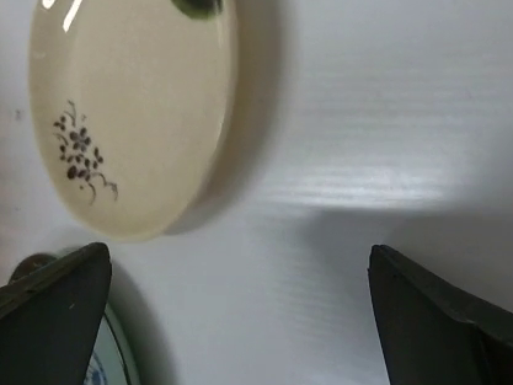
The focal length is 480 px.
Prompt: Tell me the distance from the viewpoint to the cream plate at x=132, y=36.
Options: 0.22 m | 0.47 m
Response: 0.22 m

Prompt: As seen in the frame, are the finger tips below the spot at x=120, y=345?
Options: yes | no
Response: no

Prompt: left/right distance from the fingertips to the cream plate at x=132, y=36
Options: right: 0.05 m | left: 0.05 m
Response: left: 0.05 m

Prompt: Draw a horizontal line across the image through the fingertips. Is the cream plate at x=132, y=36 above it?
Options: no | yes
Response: yes

